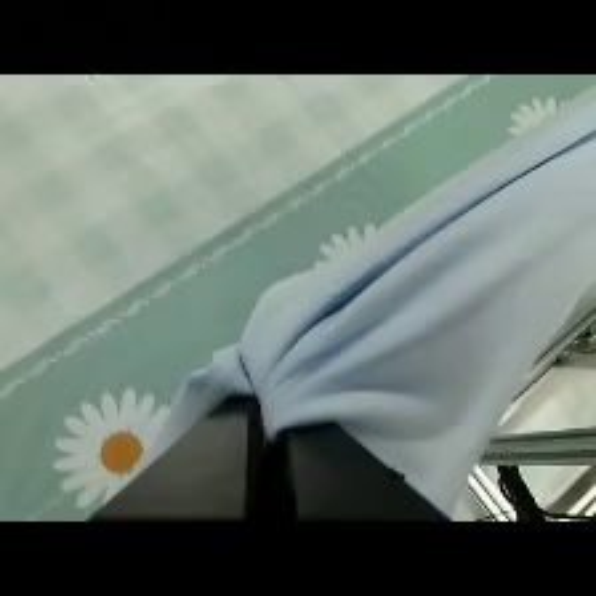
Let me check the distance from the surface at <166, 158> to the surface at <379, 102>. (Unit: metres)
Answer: 0.26 m
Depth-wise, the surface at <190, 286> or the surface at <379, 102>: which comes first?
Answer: the surface at <190, 286>
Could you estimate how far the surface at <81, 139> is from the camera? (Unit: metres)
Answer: 0.66 m
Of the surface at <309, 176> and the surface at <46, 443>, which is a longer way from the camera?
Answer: the surface at <309, 176>
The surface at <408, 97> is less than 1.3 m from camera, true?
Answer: yes
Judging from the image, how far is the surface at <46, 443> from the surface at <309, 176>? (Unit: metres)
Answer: 0.38 m
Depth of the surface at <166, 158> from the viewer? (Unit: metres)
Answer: 0.67 m
